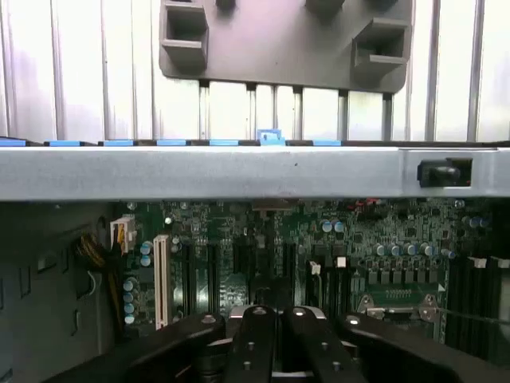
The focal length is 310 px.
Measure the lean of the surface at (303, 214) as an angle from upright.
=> 89°
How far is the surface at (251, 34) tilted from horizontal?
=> 1°
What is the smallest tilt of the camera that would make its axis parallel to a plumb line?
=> 5°
